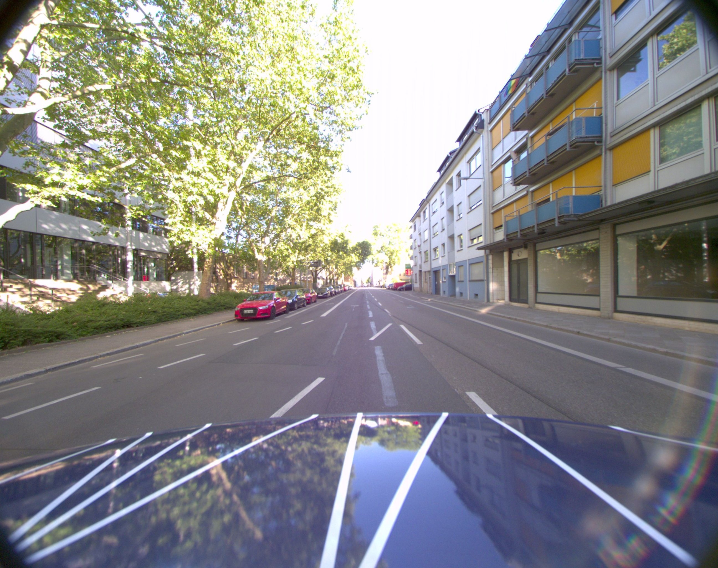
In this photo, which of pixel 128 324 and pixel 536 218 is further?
pixel 536 218

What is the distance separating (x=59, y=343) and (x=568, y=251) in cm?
1953

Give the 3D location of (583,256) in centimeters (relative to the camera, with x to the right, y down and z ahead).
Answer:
(1124, -153, 1273)

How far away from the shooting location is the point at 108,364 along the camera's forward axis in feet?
20.6

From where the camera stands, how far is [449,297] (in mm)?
25634

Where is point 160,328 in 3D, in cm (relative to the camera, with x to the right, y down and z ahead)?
(-836, 175, 1057)

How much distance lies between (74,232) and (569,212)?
3048cm

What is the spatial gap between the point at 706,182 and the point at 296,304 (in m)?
17.1

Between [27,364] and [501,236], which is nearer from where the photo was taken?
[27,364]

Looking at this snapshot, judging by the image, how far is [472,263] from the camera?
20016 millimetres

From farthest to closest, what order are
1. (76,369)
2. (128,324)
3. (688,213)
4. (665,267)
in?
(665,267) > (128,324) > (688,213) > (76,369)

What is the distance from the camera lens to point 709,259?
1265cm

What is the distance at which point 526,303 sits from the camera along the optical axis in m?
13.6

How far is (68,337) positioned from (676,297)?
25.2m

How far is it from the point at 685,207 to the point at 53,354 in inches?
682

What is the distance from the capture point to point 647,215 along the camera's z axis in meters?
7.52

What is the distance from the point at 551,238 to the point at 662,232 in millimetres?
4107

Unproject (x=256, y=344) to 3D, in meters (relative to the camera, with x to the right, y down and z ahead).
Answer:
(-3.15, 1.74, 7.62)

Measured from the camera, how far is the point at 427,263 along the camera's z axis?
1368 inches

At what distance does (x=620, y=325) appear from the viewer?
8.44 meters

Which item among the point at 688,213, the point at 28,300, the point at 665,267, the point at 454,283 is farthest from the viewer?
the point at 454,283

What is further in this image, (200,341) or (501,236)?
(501,236)

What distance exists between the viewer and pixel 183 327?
10.9 m
